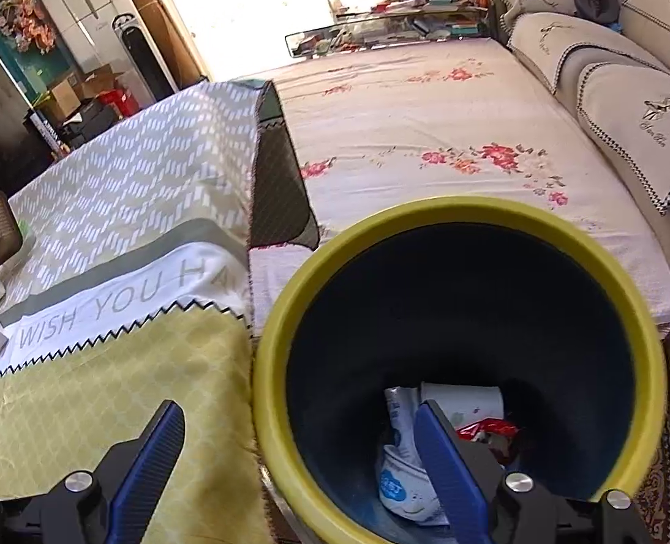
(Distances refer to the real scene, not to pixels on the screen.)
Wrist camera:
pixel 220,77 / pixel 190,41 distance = 37.8cm
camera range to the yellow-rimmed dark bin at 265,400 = 18.4cm
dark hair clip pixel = Not in view
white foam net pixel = Not in frame
